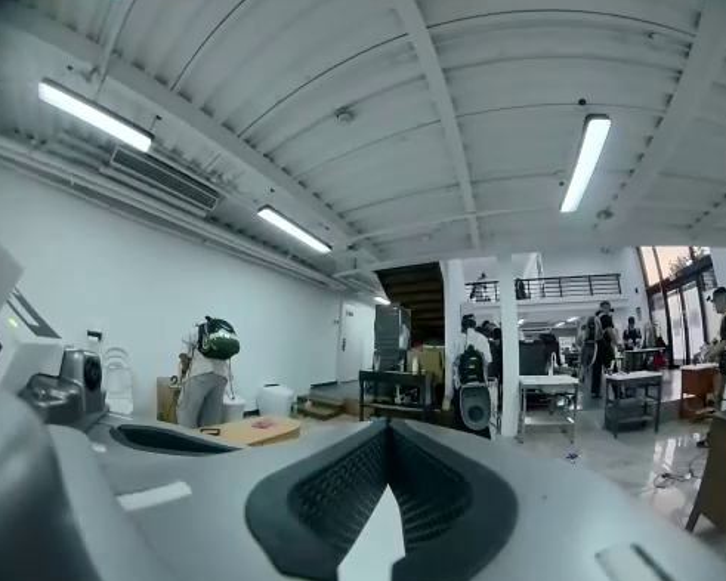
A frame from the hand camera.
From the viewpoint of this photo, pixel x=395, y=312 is 3.73 metres away.
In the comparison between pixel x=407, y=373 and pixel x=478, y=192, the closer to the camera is pixel x=478, y=192.
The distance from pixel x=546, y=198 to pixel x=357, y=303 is 4.60 metres.
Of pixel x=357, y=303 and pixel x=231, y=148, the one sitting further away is pixel x=357, y=303.
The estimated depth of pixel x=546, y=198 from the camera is 1.98 metres.
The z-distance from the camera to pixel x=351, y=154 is 1.91 metres.
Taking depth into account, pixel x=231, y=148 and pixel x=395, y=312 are 3.11 metres apart.
